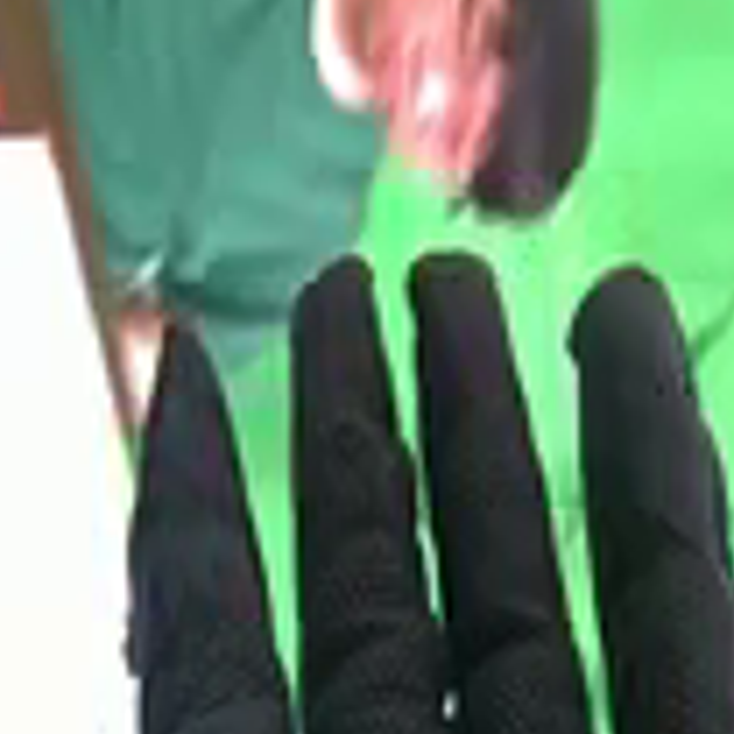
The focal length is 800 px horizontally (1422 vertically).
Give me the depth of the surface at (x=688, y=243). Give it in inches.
53.7 inches

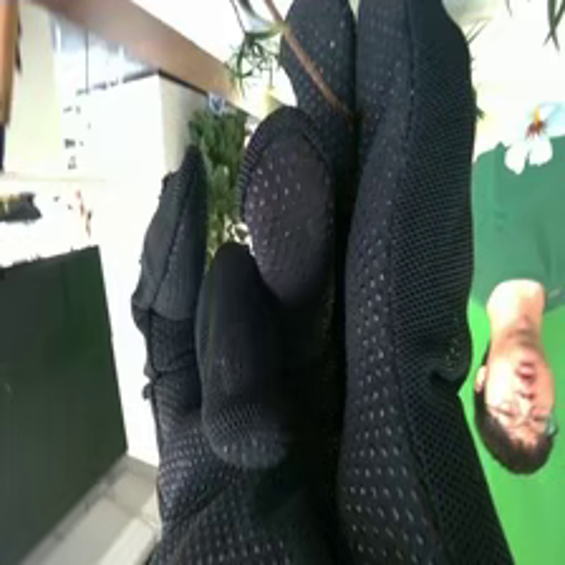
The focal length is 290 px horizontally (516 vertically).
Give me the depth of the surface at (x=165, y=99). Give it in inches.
77.4 inches

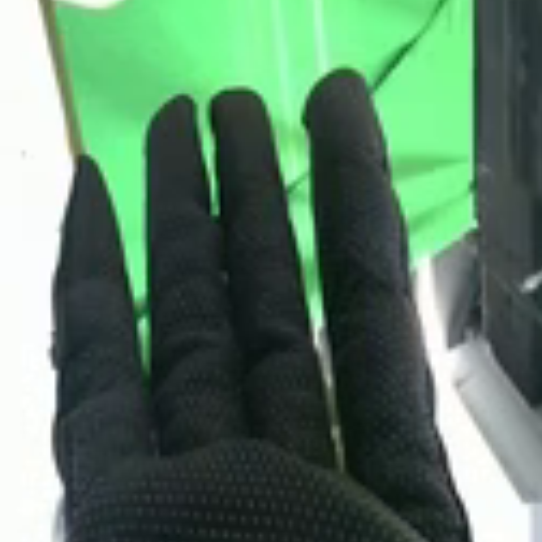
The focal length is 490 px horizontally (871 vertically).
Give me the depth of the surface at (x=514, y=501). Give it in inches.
103.3 inches

